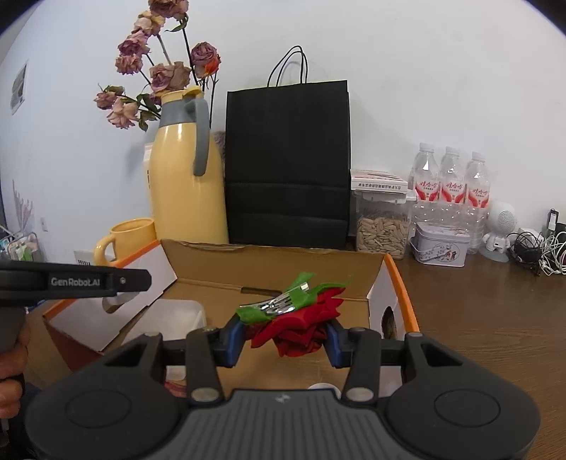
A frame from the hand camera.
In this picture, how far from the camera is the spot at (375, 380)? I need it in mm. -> 63 mm.
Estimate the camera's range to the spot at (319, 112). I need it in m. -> 0.423 m.
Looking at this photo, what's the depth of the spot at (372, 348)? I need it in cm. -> 8.2 cm.
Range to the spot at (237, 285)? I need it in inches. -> 14.6 in.
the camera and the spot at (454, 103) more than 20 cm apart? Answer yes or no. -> Yes.
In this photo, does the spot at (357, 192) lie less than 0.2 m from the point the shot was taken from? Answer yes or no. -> No.
